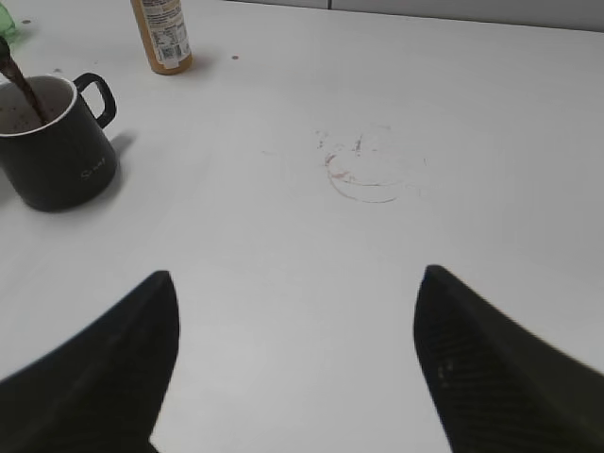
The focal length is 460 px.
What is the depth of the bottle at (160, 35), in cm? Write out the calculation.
Real size ≈ 4.9 cm
Edges: (141, 39), (186, 30)
Apparent size = √((186 − 141)² + (39 − 30)²) = 46 px
Depth = focal length × real size / apparent size = 460 × 4.9 / 46 = 49.0 cm
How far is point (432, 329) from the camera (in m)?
0.109
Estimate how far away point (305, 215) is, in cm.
40.7
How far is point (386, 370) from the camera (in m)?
0.320
